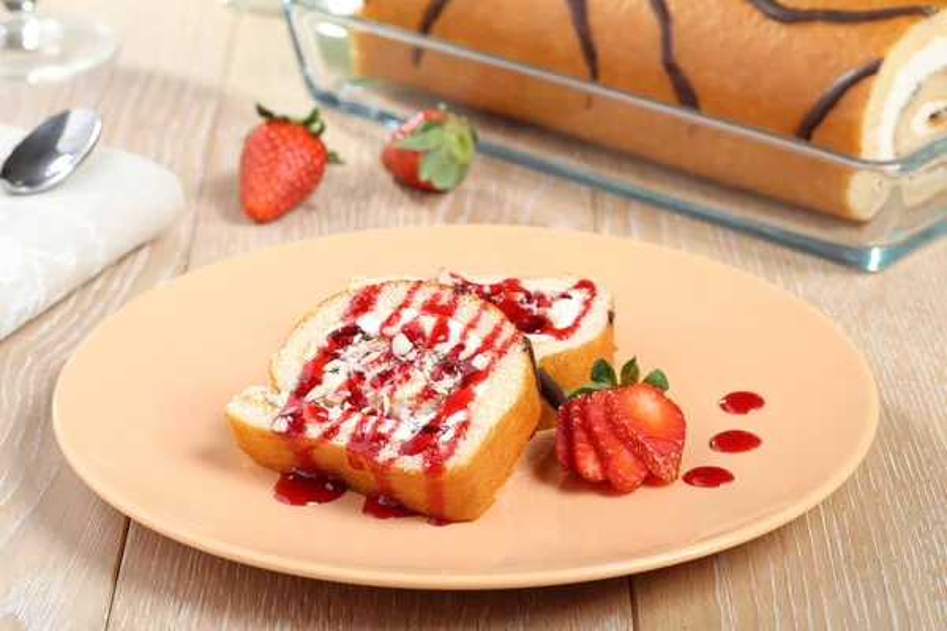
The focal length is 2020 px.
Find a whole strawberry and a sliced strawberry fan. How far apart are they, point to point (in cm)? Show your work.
Whole strawberry: pixel (281, 164), depth ≈ 82.1 cm
Sliced strawberry fan: pixel (621, 428), depth ≈ 58.3 cm
Difference across the image ≈ 15.3 cm
Depth difference = 82.1 - 58.3 = 23.8 cm
Straight-line distance = sqrt(difference across the image^2 + depth difference^2) = sqrt(15.3^2 + 23.8^2) = 28.3 cm
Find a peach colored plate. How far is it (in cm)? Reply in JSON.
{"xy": [540, 511], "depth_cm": 58.0}
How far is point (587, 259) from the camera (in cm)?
71.6
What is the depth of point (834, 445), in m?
0.599
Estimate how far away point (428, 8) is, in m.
0.883
